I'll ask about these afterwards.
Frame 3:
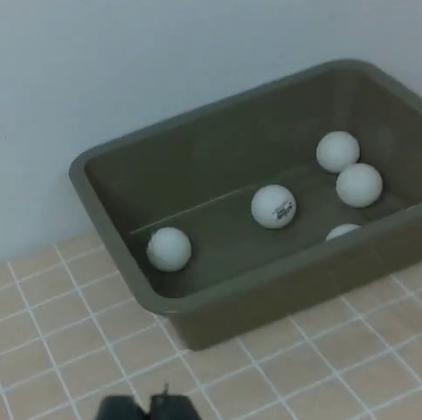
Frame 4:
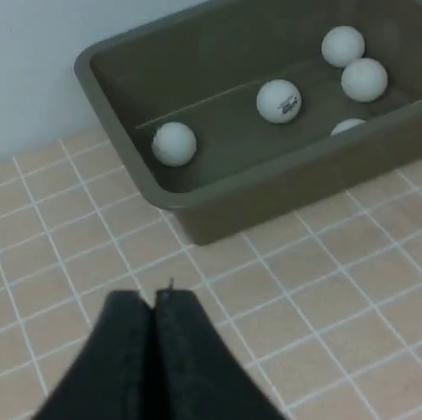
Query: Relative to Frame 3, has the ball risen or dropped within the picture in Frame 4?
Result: Risen.
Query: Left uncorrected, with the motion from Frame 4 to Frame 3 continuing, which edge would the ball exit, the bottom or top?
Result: Bottom.
